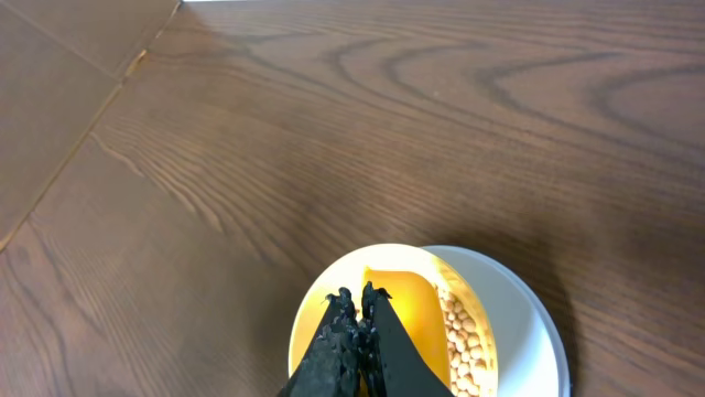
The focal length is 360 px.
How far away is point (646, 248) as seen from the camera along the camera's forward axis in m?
0.22

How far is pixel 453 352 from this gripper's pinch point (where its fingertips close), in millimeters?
101

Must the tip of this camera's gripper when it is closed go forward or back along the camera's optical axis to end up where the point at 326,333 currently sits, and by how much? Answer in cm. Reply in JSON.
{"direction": "back", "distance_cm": 1.7}

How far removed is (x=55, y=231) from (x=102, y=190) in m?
0.11

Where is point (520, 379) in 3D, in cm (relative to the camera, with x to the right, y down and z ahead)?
(9.4, 10.0, 19.3)

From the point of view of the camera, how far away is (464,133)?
1.035 ft

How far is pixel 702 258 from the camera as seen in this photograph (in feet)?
0.69

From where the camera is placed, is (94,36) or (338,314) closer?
(338,314)

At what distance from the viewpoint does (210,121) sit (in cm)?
51.3

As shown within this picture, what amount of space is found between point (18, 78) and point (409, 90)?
67.9cm

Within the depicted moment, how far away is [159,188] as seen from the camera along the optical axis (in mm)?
504

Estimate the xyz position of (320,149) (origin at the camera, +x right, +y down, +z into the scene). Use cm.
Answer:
(-3.1, -5.1, 38.9)

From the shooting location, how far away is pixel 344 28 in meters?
0.46

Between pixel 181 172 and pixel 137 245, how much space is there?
112 millimetres

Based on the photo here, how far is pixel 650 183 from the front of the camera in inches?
9.27

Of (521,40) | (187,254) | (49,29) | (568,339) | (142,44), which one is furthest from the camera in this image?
(142,44)

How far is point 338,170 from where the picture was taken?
36.5 centimetres

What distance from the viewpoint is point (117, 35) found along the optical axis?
689mm

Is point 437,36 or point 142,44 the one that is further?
point 142,44

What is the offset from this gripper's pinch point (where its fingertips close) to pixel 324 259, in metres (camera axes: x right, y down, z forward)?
(-0.022, 0.023, 0.235)

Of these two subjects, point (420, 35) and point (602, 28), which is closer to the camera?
point (602, 28)

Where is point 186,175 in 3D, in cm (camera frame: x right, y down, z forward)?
(-22.1, -2.8, 48.6)

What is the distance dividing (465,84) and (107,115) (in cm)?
68.4

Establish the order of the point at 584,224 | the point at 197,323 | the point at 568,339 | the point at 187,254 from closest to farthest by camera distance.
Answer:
1. the point at 568,339
2. the point at 584,224
3. the point at 197,323
4. the point at 187,254

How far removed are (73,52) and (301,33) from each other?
0.47m

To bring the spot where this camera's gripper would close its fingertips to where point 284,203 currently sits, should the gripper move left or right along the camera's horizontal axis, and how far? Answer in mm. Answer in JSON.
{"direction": "left", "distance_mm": 68}

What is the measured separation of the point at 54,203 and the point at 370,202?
632 millimetres
